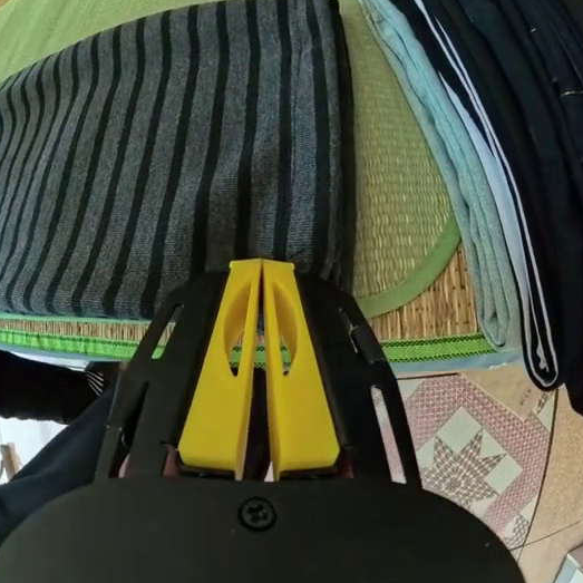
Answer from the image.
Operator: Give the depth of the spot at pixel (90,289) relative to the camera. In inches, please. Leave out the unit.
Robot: 8.1
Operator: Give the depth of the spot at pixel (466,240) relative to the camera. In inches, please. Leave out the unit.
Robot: 8.2
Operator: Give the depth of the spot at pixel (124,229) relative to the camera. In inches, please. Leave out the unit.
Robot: 8.5
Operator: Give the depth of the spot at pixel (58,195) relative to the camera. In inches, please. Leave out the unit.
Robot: 9.1
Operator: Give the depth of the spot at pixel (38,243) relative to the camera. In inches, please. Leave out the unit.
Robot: 8.7
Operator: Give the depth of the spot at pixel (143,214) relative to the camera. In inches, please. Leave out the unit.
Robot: 8.6
